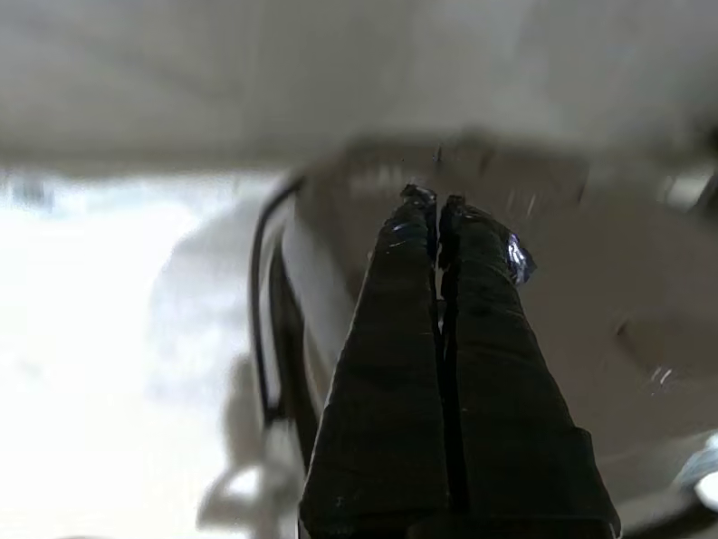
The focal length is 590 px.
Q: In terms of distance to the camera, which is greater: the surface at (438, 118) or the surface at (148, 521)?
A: The surface at (438, 118).
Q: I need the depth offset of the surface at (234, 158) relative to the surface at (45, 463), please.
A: 5.2 inches.
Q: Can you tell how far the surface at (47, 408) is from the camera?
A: 18.0 inches.
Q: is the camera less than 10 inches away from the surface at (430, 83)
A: No.
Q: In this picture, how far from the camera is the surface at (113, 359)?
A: 19.2 inches.
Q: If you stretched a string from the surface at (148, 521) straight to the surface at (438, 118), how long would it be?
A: 17.5 inches.
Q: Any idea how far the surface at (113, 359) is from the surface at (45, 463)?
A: 3.5 inches.
